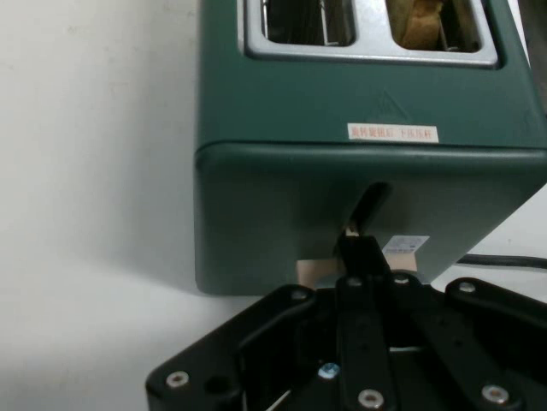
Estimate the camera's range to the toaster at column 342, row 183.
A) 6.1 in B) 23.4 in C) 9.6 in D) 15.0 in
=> A)
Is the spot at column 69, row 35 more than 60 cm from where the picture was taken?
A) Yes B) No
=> B)
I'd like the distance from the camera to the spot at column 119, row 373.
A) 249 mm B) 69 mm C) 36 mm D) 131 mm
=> A)
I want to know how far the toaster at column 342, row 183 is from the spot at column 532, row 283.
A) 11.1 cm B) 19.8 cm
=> B)
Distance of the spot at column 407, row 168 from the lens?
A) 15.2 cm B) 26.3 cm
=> A)
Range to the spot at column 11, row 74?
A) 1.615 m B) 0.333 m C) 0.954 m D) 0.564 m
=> B)
